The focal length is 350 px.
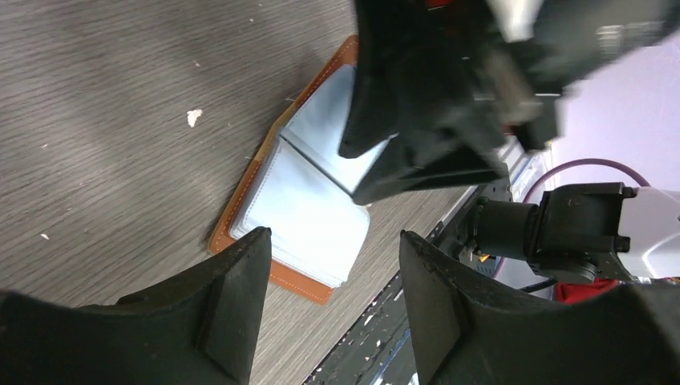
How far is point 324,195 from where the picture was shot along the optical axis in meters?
0.227

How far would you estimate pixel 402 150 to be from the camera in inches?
5.35

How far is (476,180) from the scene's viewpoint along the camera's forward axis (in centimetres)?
16.9

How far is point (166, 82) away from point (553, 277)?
1.154ft

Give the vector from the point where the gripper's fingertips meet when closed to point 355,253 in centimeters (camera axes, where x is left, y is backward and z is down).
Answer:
(-1.4, -9.6, 2.4)

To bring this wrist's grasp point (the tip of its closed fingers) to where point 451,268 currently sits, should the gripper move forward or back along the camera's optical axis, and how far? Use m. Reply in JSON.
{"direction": "back", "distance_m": 0.054}

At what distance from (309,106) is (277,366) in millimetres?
171

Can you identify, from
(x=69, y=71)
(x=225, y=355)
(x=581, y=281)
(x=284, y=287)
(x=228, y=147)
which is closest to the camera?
(x=225, y=355)

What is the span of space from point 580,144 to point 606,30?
1.929 feet

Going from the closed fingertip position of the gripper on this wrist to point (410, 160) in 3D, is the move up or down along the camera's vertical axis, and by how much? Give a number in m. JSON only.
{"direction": "up", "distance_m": 0.031}

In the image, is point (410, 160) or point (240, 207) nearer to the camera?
point (410, 160)

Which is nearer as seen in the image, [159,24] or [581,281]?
[159,24]

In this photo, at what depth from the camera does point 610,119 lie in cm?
53.0

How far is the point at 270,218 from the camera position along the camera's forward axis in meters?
0.198

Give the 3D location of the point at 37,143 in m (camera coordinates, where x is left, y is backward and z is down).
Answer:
(0.121, -0.137, -0.020)

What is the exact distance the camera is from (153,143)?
0.549 ft

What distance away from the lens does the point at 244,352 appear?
0.108m

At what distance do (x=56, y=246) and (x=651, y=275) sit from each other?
381 millimetres

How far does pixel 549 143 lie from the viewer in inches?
5.51

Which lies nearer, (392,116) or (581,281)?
(392,116)

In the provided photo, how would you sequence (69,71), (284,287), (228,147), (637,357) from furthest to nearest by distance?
(284,287) > (228,147) > (69,71) > (637,357)

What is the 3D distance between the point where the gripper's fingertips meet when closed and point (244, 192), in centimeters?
7.3

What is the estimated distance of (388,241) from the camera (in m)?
0.302

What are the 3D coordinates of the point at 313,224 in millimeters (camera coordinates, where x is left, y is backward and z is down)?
(17, -220, 19)

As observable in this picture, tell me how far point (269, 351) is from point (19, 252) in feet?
0.468

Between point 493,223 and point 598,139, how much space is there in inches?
13.24

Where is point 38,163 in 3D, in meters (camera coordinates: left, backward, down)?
(0.122, -0.138, -0.013)
